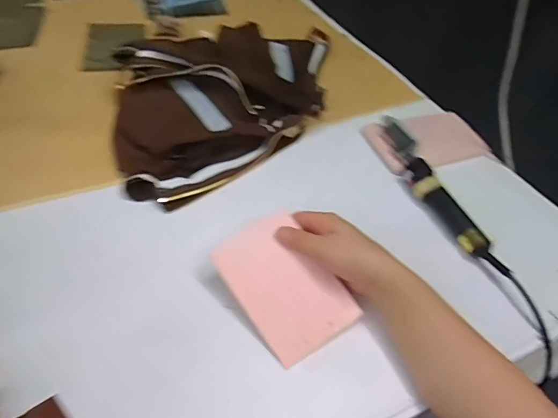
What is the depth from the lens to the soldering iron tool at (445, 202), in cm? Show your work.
Edge pixels: (388, 116), (507, 277)
True size across the line of sight ≈ 27.7 cm
Apparent size = √((507 − 388)² + (277 − 116)²) = 200 px
Focal length ≈ 430 px
Distance = focal length × true size ÷ apparent size = 430 × 27.7 ÷ 200 = 59.6 cm
